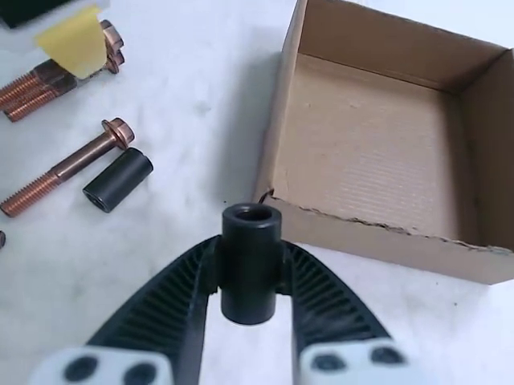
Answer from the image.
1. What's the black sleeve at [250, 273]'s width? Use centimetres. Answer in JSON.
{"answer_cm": 2.4}
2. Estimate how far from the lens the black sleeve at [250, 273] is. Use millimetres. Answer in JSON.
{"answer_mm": 121}
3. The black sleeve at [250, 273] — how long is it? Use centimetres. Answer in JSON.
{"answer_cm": 4.3}
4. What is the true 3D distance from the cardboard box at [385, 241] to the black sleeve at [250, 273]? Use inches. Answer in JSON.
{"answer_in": 3.7}
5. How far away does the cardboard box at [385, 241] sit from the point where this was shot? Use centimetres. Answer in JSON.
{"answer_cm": 18.7}
